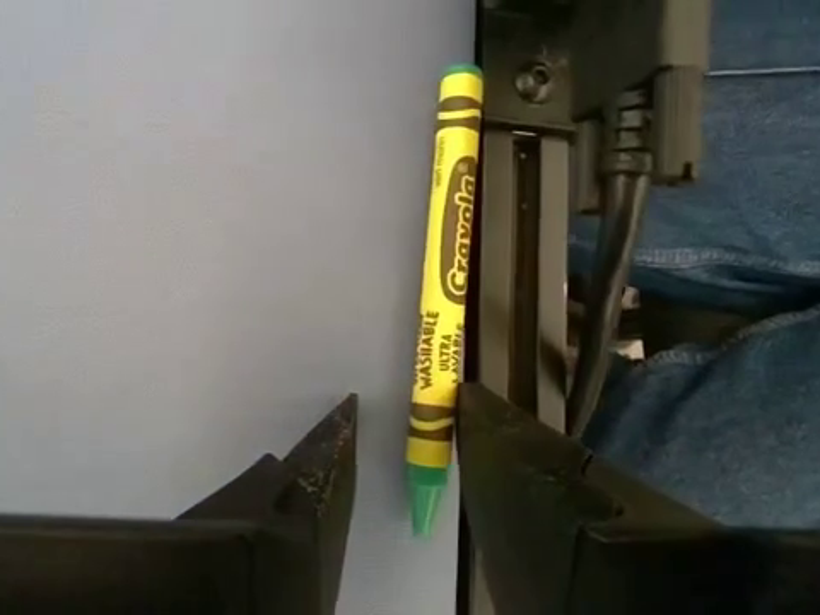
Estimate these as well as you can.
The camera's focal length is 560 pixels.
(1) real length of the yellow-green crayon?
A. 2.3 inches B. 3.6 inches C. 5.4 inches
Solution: B. 3.6 inches
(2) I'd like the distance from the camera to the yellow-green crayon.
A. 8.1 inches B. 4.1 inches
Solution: B. 4.1 inches
